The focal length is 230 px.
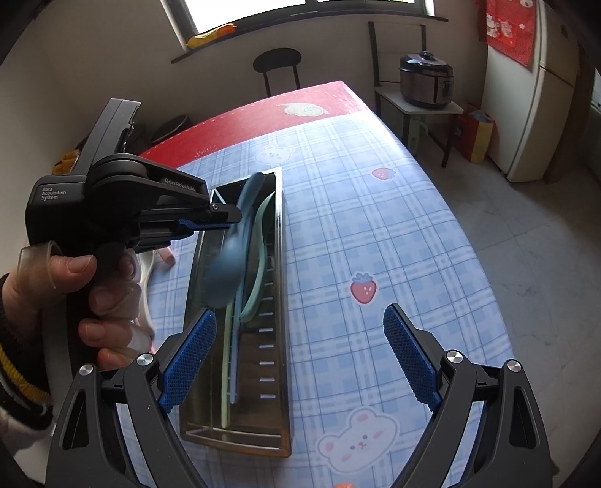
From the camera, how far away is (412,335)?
0.08m

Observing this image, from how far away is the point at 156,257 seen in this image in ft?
0.97

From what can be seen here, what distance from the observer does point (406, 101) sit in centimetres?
94.2

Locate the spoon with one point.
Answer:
(233, 259)

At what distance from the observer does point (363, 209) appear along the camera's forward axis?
26.0 cm

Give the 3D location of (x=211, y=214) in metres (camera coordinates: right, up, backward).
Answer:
(-0.073, 0.025, -0.184)

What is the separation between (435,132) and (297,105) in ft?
4.34

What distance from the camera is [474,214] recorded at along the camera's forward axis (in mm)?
1005

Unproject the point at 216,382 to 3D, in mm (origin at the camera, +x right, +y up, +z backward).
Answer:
(-81, -132, -187)

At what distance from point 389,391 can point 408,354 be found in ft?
0.35

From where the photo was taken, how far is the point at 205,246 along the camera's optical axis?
238 mm

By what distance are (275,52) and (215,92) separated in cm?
39.3

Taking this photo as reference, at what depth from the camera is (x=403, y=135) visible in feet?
3.41

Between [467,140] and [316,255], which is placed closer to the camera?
[316,255]

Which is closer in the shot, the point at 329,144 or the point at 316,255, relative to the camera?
the point at 316,255

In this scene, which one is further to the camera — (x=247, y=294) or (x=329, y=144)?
(x=329, y=144)

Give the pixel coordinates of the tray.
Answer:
(281, 377)

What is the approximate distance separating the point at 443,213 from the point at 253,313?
0.759ft

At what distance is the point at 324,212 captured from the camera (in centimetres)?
27.0
